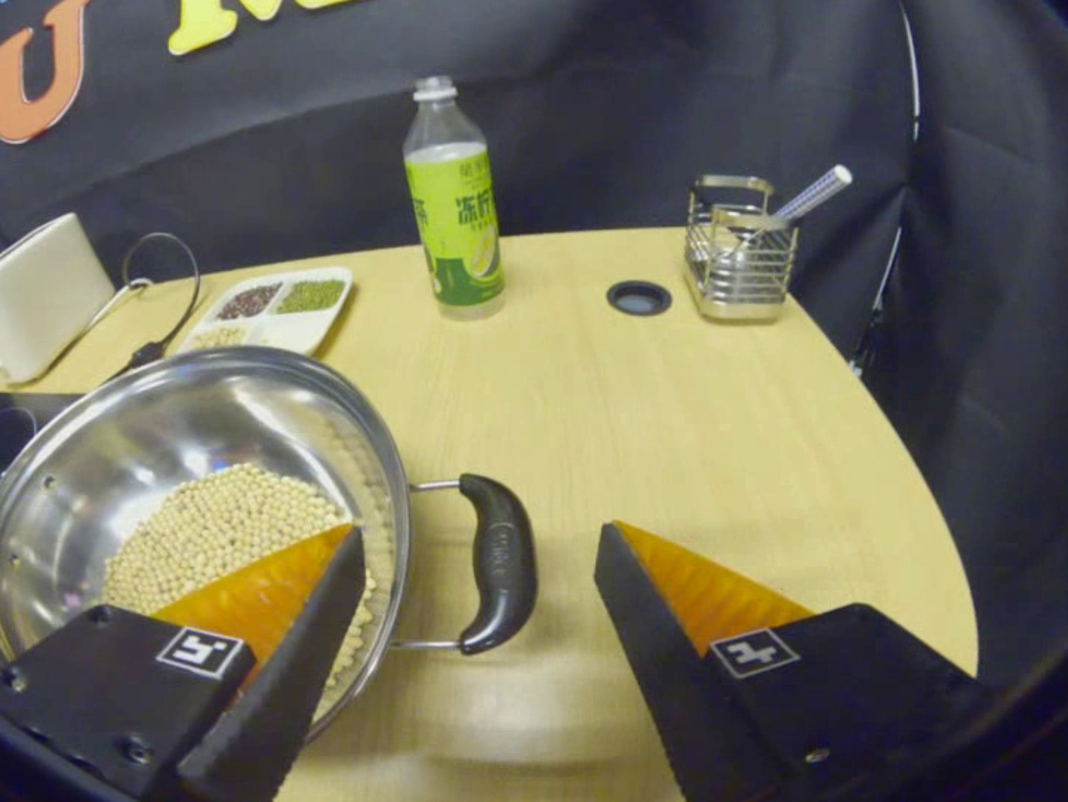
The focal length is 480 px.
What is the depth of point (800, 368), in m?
0.280
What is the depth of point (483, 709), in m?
0.146
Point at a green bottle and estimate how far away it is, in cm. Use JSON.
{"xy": [452, 200], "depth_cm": 32.3}
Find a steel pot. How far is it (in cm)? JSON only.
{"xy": [147, 445], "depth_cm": 25.8}
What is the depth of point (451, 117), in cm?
30.0
